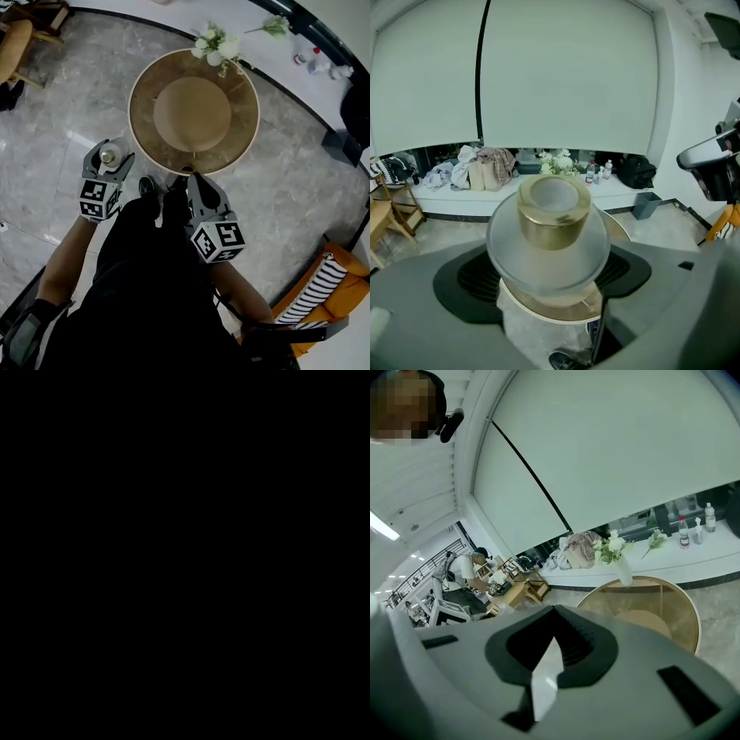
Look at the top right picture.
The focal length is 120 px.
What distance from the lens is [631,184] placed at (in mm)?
1091

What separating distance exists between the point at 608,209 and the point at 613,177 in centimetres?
38.1

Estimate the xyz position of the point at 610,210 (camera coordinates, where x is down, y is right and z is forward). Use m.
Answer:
(0.296, 0.631, 1.267)

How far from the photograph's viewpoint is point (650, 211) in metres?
1.205

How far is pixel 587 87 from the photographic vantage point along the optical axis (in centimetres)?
78.6

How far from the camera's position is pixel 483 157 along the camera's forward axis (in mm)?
787

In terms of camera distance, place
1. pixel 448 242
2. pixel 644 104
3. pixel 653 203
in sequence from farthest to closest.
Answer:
pixel 653 203 > pixel 644 104 > pixel 448 242

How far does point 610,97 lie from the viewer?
856mm

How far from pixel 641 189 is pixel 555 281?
1392 mm

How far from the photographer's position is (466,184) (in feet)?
2.564

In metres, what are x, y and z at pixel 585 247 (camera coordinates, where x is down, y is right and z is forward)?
(0.045, 0.023, 0.079)

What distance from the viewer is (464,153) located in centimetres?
77.9

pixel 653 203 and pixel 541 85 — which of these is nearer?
pixel 541 85

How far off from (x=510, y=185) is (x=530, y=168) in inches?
12.42

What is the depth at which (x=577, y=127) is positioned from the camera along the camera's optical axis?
94.7 centimetres

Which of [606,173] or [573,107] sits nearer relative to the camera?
[573,107]

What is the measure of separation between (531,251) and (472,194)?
103.3 cm

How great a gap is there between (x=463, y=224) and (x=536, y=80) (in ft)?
4.839

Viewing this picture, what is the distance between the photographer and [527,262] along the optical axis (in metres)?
0.069

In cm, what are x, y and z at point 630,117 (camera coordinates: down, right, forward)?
(-67.1, 76.7, 97.3)

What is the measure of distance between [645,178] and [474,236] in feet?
5.687

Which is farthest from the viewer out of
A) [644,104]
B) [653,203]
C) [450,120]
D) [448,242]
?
[653,203]

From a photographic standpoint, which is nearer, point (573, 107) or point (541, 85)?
point (541, 85)
